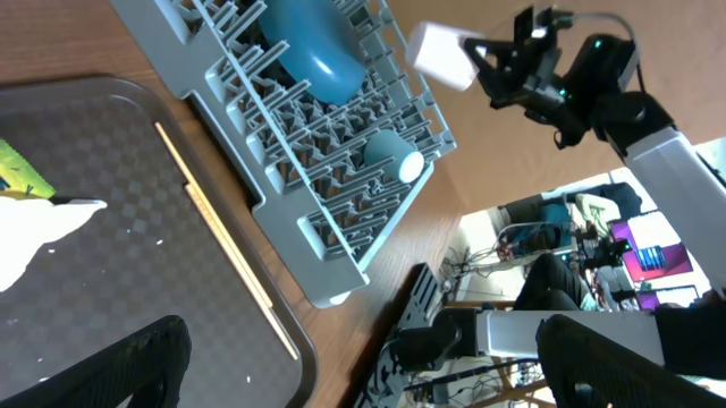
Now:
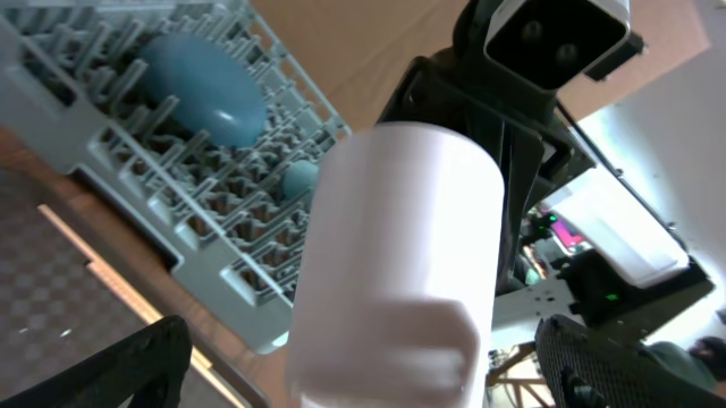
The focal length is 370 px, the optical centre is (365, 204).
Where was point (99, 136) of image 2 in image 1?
[215, 68]
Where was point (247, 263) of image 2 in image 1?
[325, 217]
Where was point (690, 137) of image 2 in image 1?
out of view
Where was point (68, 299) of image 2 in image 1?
[166, 213]
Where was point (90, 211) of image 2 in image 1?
[195, 137]
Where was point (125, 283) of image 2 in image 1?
[212, 210]
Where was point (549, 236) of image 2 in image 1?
[618, 265]
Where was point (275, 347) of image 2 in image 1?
[331, 304]
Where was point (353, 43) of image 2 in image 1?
[460, 19]
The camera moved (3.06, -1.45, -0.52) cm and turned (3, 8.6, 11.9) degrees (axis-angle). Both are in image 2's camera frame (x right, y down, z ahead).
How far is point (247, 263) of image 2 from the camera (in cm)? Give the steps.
Match in image 1: (325, 217)
Lens distortion: small
Corrected for the turn = (325, 217) rotated by (-3, -8.6, -11.9) degrees = (273, 251)
Shift in x = 273 - 247 = 26 px
Pixels from centre = 273 - 365 = -92 px
Depth = (focal length × move right - pixels from centre × move ahead) / shift = (370 × 3.06 - (-92) × (-0.52)) / 26 = (1132.2 - 47.84) / 26 = 1084.36 / 26 = 41.7 cm
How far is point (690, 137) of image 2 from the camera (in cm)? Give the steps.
Match in image 1: out of view, so can't triangulate
Estimated depth ≈ 255.5 cm
